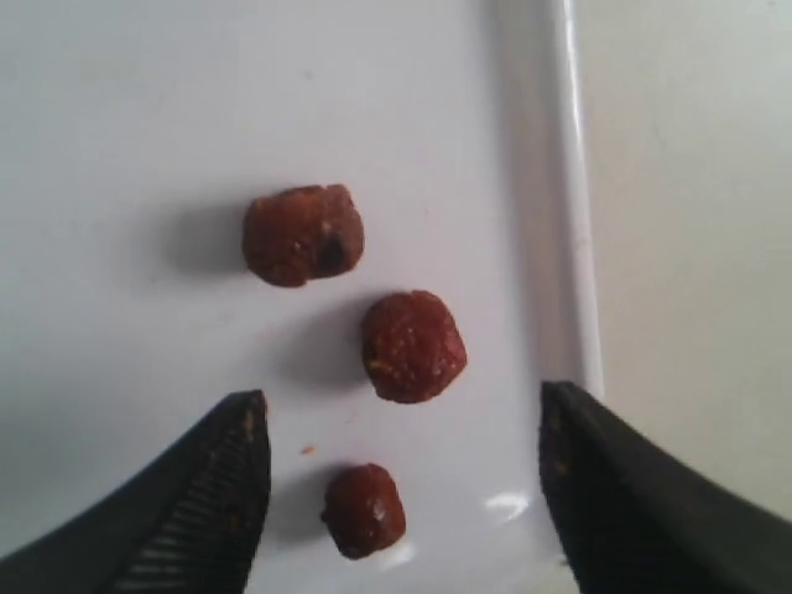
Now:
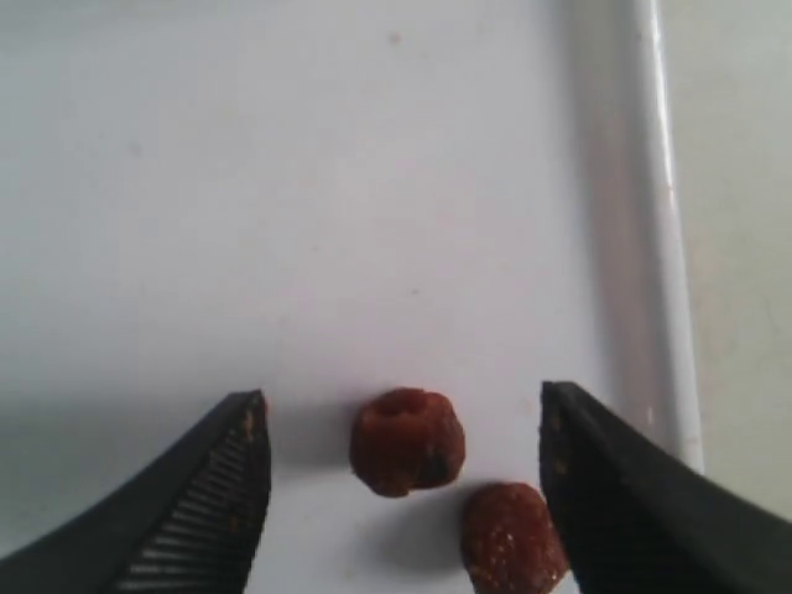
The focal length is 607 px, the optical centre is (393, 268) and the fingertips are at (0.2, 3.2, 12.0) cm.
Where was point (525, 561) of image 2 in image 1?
[425, 351]
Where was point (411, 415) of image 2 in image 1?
[307, 195]
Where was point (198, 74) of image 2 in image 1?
out of view
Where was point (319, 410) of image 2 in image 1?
[213, 208]
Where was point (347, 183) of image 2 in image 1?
out of view
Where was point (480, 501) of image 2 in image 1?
[382, 304]
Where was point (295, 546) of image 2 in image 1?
[194, 358]
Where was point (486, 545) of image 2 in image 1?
[387, 340]
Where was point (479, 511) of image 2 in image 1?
[380, 312]
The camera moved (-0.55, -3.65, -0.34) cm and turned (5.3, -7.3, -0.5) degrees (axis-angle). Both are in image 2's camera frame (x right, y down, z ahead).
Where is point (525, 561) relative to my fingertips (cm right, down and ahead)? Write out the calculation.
In image 1: (425, 351)
Lens distortion: small
Without the rotation = (425, 351) rotated by (-5.3, 7.3, 0.5) degrees = (504, 412)
Disparity in y = 412 − 561 = -149 px
Pixels from centre = 412 − 268 = 144 px
Depth = (focal length × move down − pixels from centre × move ahead) ÷ disparity = (607 × (-3.65) − 144 × (-0.34)) ÷ (-149) = (-2215.55 − (-48.96)) ÷ (-149) = -2166.59 ÷ (-149) = 14.5 cm
Right of the camera ≈ 3.1 cm
Down from the camera ≈ 6.9 cm
From the fingertips = (right, down, depth) − fingertips = (3.1, 6.9, 14.5) − (0.2, 3.2, 12.0) = (2.9, 3.7, 2.5) cm
Would closing now pinch that exact spot? no
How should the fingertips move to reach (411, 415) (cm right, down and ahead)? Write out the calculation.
In image 1: (307, 195)
Lens distortion: small
Without the rotation = (307, 195) rotated by (-5.3, 7.3, 0.5) degrees = (386, 252)
Disparity in y = 252 − 415 = -163 px
Pixels from centre = 252 − 268 = -16 px
Depth = (focal length × move down − pixels from centre × move ahead) ÷ disparity = (607 × (-3.65) − (-16) × (-0.34)) ÷ (-163) = (-2215.55 − 5.44) ÷ (-163) = -2220.99 ÷ (-163) = 13.6 cm
Right of the camera = (x − centre x) × depth ÷ focal length = (411 − 393) × 13.6 ÷ 607 = 0.4 cm
Down from the camera = (y − centre y) × depth ÷ focal length = (415 − 268) × 13.6 ÷ 607 = 3.3 cm
From the fingertips = (right, down, depth) − fingertips = (0.4, 3.3, 13.6) − (0.2, 3.2, 12.0) = (0.2, 0.1, 1.6) cm
Would closing now pinch that exact spot? no
